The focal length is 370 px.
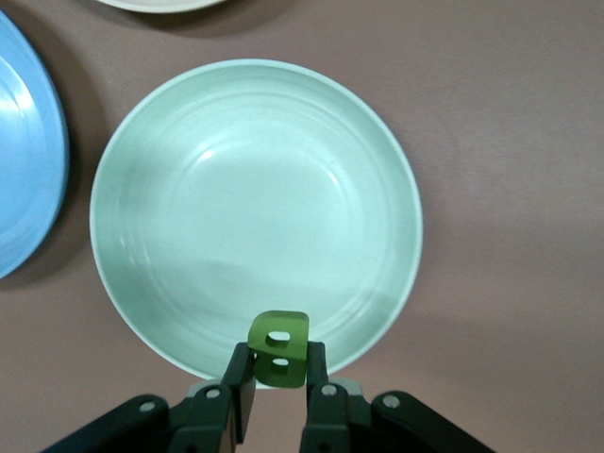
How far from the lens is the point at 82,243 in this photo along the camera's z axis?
25.3 centimetres

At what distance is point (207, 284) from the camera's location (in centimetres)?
25.1

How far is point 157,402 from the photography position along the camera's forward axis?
0.110 meters

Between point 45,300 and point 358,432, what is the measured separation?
0.256 m

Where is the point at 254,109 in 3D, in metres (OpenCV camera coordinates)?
(-0.031, -0.073, 0.227)

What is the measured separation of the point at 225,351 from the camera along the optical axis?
0.244m

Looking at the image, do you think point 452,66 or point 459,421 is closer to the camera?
point 452,66

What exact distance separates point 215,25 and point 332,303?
191 millimetres

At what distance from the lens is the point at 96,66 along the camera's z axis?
23.2 centimetres

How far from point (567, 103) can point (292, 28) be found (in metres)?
0.175

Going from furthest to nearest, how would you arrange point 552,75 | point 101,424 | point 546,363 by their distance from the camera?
point 546,363
point 552,75
point 101,424

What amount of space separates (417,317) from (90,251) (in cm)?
23.2

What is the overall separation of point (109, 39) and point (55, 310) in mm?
192

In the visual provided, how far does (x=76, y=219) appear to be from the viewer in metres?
0.250

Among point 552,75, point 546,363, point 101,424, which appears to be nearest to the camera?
point 101,424

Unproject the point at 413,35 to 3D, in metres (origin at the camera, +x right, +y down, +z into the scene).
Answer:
(0.066, -0.117, 0.220)

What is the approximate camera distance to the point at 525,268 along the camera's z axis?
24.1 centimetres

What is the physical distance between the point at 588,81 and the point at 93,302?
1.165 feet

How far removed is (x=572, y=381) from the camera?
0.253m

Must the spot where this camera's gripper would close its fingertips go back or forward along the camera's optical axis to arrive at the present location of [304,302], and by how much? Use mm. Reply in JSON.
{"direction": "forward", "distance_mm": 84}

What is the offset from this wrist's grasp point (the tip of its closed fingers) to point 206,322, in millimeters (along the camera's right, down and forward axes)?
(-57, 5, 88)

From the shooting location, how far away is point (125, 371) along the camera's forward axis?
26.9 cm

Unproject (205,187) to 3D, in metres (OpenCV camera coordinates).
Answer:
(-0.065, -0.027, 0.239)

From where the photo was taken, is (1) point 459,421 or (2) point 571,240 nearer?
(2) point 571,240

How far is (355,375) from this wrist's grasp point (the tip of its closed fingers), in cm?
11.6

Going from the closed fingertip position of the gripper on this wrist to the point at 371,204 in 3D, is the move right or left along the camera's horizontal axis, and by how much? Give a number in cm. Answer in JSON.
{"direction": "right", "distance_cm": 5.4}

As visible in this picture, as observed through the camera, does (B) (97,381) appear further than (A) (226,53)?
Yes
